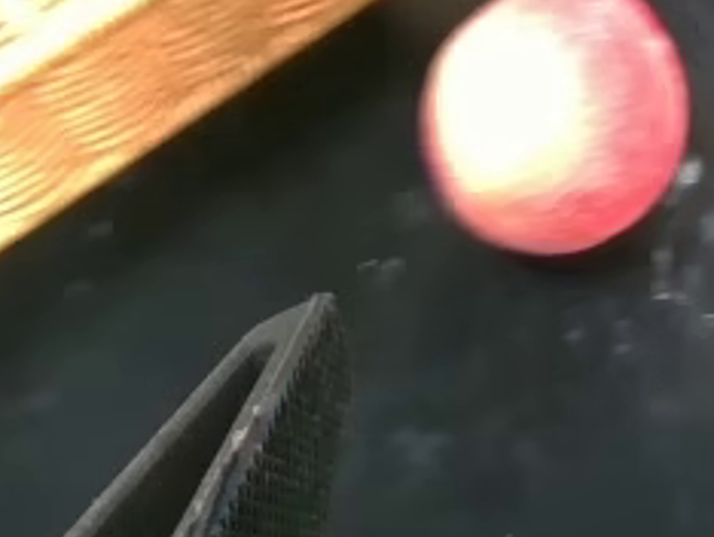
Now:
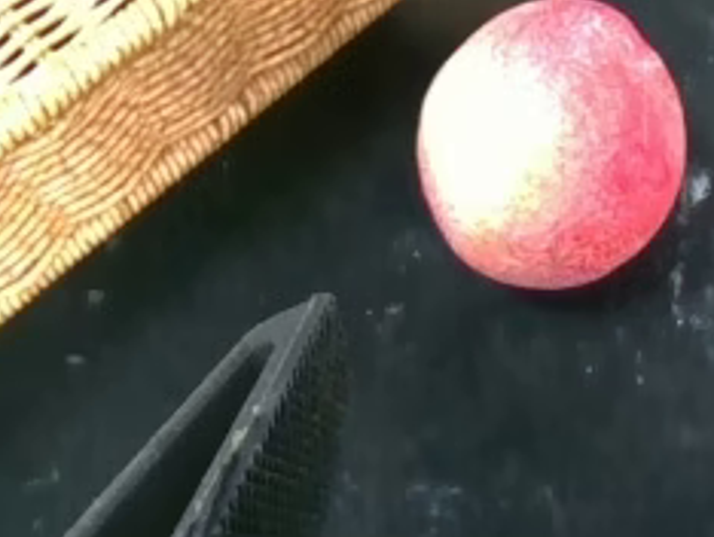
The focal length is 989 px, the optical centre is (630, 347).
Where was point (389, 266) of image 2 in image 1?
[389, 222]
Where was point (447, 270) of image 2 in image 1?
[444, 229]
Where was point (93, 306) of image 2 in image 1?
[97, 237]
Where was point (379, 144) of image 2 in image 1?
[388, 106]
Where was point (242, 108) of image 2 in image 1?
[260, 59]
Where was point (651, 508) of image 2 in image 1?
[624, 470]
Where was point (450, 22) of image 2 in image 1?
out of view
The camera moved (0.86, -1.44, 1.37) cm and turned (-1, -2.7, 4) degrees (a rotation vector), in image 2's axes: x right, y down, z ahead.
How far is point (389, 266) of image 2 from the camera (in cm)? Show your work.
Same point in image 1: (389, 222)
Lens distortion: small
Corrected for the turn = (389, 222) rotated by (1, 2.7, -4) degrees = (429, 221)
Parallax in y = 221 - 266 = -45 px
Pixels from centre = 221 - 347 = -126 px
Depth = (focal length * move down - pixels from centre * move ahead) / parallax = (989 * (-1.44) - (-126) * 1.37) / (-45) = (-1424.16 - (-172.62)) / (-45) = -1251.54 / (-45) = 27.8 cm
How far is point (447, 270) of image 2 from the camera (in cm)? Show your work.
Same point in image 1: (444, 229)
Lens distortion: small
Corrected for the turn = (444, 229) rotated by (1, 2.7, -4) degrees = (483, 224)
Parallax in y = 224 - 270 = -46 px
Pixels from centre = 224 - 347 = -123 px
Depth = (focal length * move down - pixels from centre * move ahead) / parallax = (989 * (-1.44) - (-123) * 1.37) / (-46) = (-1424.16 - (-168.51)) / (-46) = -1255.65 / (-46) = 27.3 cm
